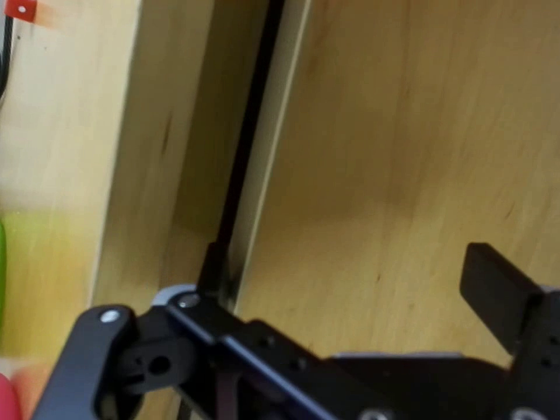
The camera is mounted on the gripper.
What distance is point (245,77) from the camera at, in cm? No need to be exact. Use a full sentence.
Point (245,77) sits 15 cm from the camera.
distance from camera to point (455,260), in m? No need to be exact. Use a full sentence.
Along the camera's viewing axis, point (455,260) is 0.19 m out.
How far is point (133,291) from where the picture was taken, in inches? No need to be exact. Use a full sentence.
Point (133,291) has a depth from the camera of 5 in.
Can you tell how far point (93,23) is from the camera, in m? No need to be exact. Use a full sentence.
Point (93,23) sits 0.15 m from the camera.
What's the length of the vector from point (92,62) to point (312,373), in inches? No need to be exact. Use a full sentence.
Point (92,62) and point (312,373) are 5 in apart.
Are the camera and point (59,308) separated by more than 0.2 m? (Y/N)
N
